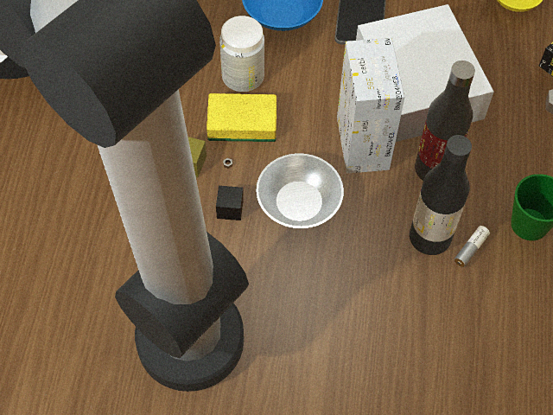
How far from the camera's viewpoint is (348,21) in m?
1.551

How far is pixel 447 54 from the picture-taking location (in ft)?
4.724

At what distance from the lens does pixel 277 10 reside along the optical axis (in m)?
1.566

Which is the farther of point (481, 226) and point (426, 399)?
point (481, 226)

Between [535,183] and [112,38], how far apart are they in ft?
2.558

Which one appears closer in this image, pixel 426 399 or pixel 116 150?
pixel 116 150

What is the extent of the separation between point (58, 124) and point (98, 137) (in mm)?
693

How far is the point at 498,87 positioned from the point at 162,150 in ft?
2.608

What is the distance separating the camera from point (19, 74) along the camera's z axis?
1.489 m

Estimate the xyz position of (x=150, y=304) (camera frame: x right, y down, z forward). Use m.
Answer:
(-0.140, 0.108, 1.079)

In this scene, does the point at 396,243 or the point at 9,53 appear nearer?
the point at 9,53

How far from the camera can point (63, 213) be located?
4.514 ft

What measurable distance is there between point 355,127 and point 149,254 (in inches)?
16.81

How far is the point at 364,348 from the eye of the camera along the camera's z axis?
1.279 meters

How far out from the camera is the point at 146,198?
904 millimetres

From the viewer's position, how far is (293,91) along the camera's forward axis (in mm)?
1490

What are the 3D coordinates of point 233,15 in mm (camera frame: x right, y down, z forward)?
(-69, -311, 1565)

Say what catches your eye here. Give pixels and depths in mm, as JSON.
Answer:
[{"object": "bottle", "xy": [441, 200], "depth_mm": 1227}, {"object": "box", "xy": [369, 105], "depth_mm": 1272}]
